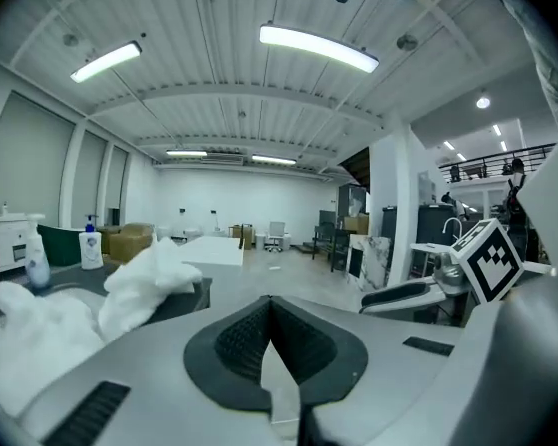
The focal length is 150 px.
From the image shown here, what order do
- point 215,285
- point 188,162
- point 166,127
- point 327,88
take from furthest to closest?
point 188,162 → point 166,127 → point 327,88 → point 215,285

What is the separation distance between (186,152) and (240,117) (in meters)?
1.888

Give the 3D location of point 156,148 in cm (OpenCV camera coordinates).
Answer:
(-367.5, -229.4, 350.1)

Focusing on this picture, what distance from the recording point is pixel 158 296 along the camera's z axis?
0.221 m

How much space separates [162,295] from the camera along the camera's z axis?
9.11 inches

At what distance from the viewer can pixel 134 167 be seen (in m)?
3.137

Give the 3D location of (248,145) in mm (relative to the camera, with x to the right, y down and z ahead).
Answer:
(-732, -1921, 3456)

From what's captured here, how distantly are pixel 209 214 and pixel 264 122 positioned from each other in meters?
3.400

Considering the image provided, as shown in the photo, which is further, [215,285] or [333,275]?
[333,275]

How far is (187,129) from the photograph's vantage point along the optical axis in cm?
287.1

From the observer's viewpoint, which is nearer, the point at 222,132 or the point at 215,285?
the point at 215,285

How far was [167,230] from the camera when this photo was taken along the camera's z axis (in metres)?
4.162

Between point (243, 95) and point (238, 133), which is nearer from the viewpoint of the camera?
point (243, 95)

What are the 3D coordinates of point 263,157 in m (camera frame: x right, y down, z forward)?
(-0.395, -1.739, 3.816)

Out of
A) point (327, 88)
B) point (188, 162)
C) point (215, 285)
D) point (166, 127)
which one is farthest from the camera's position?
point (188, 162)

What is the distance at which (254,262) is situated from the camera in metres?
3.227

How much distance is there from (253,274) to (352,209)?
285.3cm

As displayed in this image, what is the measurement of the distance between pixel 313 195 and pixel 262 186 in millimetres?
1856

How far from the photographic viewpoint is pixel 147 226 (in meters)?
2.526

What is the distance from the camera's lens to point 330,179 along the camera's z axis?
514.4 centimetres

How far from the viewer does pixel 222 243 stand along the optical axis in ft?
6.742

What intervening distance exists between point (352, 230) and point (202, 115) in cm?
388.0

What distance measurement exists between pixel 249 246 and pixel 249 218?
3.281 ft
